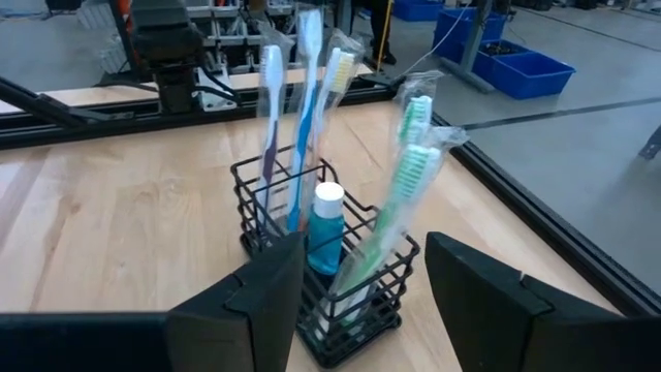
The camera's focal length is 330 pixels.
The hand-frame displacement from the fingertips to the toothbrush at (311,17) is 25 mm to the left, 85 mm up and 158 mm forward.
